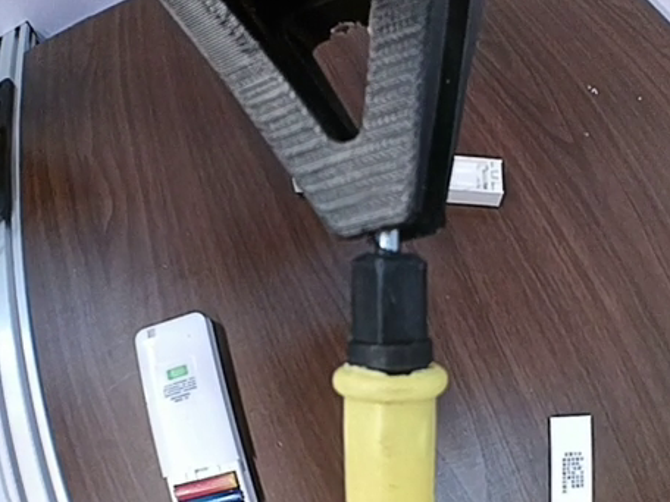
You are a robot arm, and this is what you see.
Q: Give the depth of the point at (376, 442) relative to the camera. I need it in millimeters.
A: Around 74 millimeters.
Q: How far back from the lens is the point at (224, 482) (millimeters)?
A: Around 282 millimeters.
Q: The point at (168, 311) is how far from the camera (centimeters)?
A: Around 34.7 centimeters.
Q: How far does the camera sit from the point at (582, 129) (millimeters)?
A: Around 380 millimeters.
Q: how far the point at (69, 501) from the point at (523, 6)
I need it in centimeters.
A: Around 60.0 centimeters.
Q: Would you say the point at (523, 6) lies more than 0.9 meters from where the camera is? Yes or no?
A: No.
